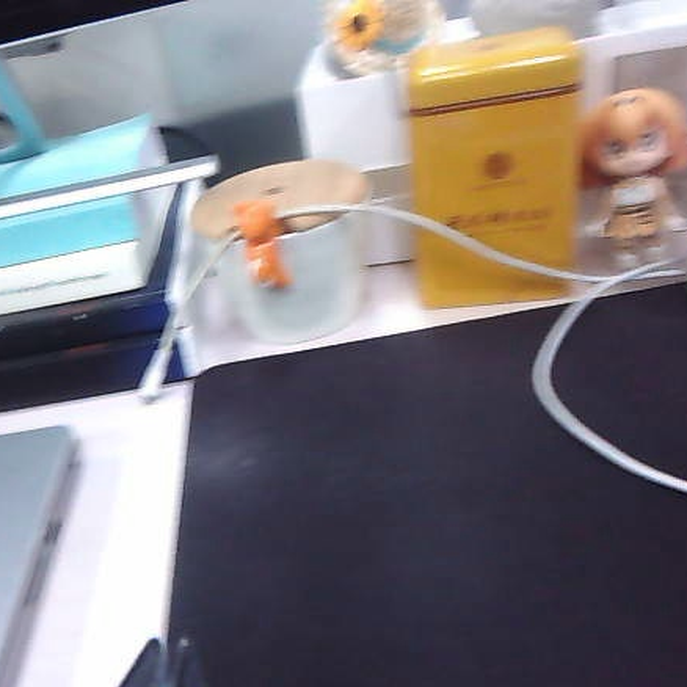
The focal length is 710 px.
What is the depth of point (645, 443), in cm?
29.8
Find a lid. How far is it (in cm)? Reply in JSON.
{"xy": [535, 61], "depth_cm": 34.3}
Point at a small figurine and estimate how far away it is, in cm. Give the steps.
Position in the image: (636, 134)
Edges: (631, 89), (646, 253)
Size in the image = sqrt((646 - 631)**2 + (253 - 89)**2) = 165 px
Physical size ~ 8.9 cm
Depth = focal length * physical size / size in the image = 710 * 8.9 / 165 = 38.3 cm
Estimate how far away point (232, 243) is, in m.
0.382
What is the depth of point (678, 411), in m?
0.310
